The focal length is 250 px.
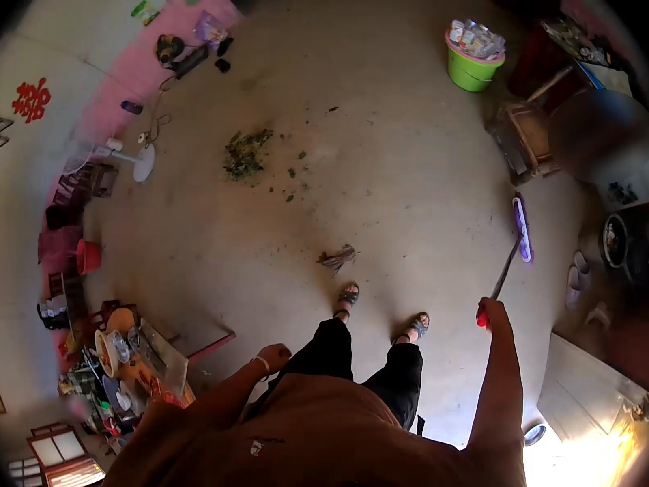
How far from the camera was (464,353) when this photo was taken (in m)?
1.068

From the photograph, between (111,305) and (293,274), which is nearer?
(293,274)

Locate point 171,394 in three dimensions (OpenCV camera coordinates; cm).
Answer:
(-72.6, 71.8, 85.3)

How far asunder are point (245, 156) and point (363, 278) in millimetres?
1085

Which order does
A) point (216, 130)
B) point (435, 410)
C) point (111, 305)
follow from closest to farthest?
point (435, 410), point (216, 130), point (111, 305)

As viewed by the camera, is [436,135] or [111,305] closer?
[436,135]

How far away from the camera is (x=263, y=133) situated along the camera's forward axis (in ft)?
4.957

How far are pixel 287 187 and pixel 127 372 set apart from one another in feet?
4.928

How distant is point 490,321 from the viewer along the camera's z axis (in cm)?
46.9

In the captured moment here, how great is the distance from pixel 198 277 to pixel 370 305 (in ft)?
3.896

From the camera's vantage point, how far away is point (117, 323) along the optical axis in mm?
1006

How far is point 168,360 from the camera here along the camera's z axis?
33.42 inches

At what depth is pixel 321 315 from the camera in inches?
51.81

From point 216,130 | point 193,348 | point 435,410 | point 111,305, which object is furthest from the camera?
point 111,305

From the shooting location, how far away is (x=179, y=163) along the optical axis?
1773 mm

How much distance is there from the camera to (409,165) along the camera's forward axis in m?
1.263

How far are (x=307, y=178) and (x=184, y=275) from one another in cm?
114.8

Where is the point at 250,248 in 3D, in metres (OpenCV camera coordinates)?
(-0.452, 0.028, 1.485)

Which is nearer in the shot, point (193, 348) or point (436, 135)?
point (436, 135)

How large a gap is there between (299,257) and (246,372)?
942mm

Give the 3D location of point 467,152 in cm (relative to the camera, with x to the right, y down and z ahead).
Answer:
(79.5, -50.4, 114.8)

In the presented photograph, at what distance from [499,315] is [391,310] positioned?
2.477 ft

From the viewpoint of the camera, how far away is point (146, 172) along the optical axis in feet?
6.060
